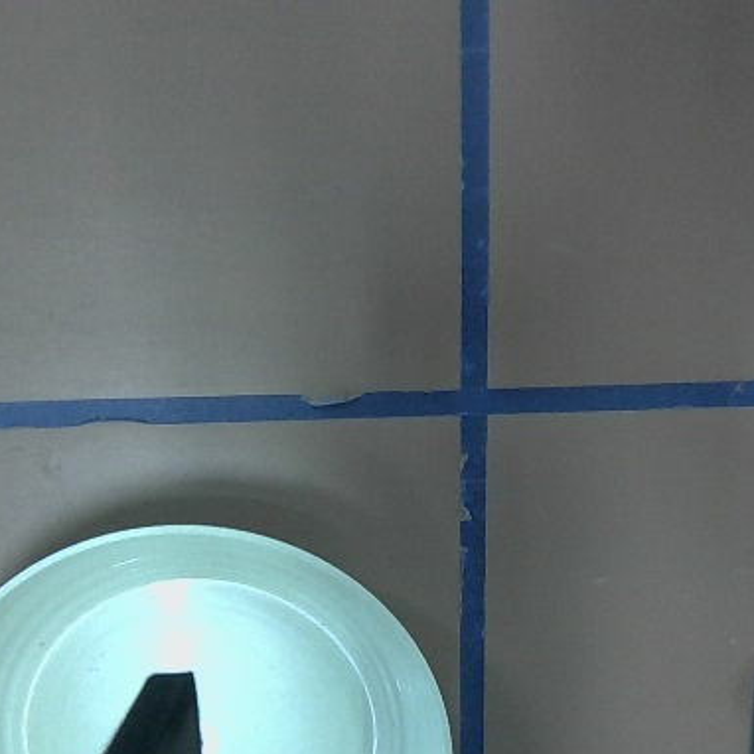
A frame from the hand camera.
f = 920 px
Q1. I'm the arm. In my wrist camera, how far is the plate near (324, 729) above or below where I'm pointing?
a. up 10.5 centimetres b. down 10.5 centimetres
A1. b

Q2. Along the approach direction, how far is the plate past the fingertips?
a. 27.7 centimetres b. 18.9 centimetres
A2. b

Q3. How far does the plate sit to either side of the jaws?
a. right 4.9 centimetres b. left 4.9 centimetres
A3. b

